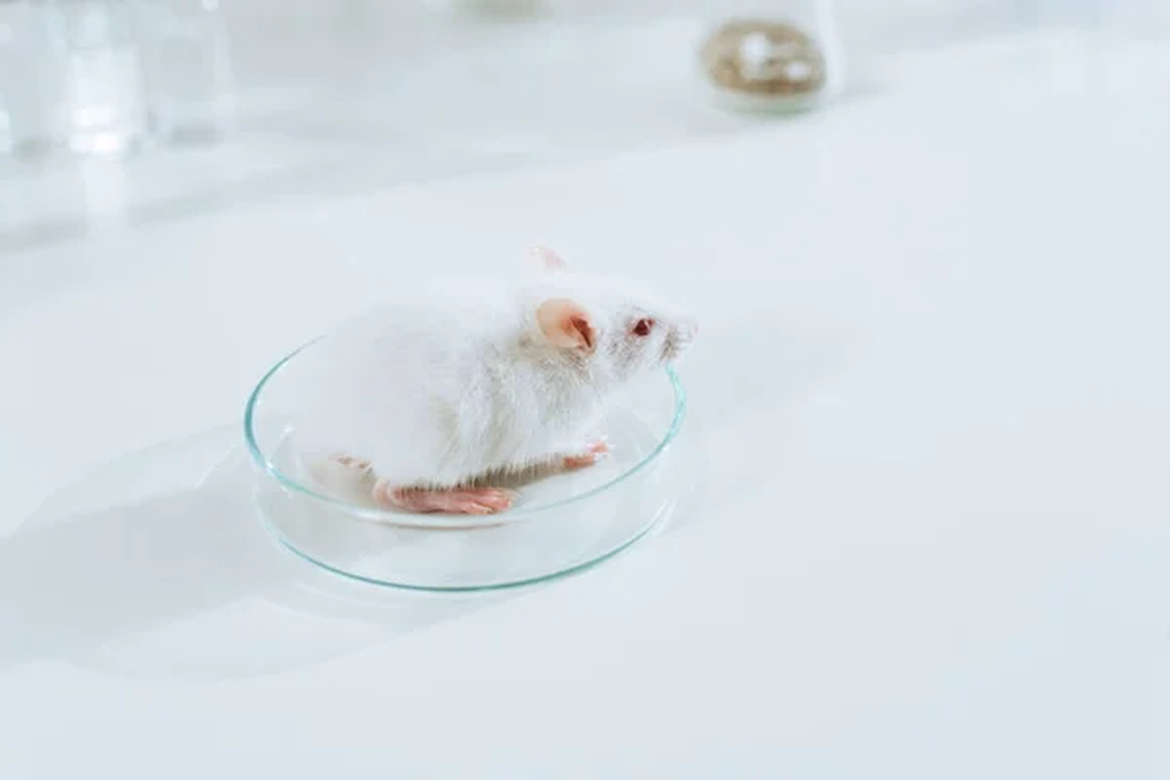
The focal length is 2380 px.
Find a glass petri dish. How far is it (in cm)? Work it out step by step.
Location: (470, 541)
Edge pixels: (260, 506), (677, 490)
Size in pixels = sqrt((677 - 260)^2 + (506 - 490)^2) = 417 px
Real size ≈ 8.6 cm
Distance = focal length * real size / size in pixels = 2380 * 8.6 / 417 = 49.1 cm
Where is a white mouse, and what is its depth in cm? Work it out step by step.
Location: (478, 383)
Edge pixels: (299, 441), (689, 320)
Size in pixels = sqrt((689 - 299)^2 + (441 - 320)^2) = 408 px
Real size ≈ 8.4 cm
Distance = focal length * real size / size in pixels = 2380 * 8.4 / 408 = 49.0 cm
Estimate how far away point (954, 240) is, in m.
0.652
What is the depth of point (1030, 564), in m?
0.484
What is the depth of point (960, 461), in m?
0.522
